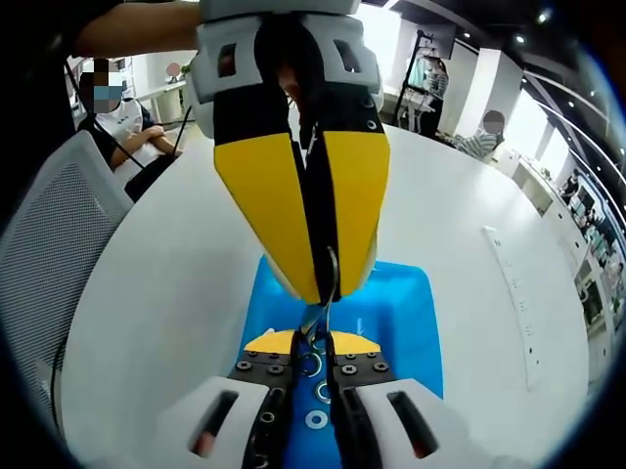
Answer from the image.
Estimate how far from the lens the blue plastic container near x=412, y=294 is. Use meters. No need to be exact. 0.14
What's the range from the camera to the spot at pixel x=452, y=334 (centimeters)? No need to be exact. 16
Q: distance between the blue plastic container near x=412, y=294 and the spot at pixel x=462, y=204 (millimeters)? 293
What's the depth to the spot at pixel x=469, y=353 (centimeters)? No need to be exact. 14
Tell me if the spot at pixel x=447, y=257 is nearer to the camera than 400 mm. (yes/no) yes
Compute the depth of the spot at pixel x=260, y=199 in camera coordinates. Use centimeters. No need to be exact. 5
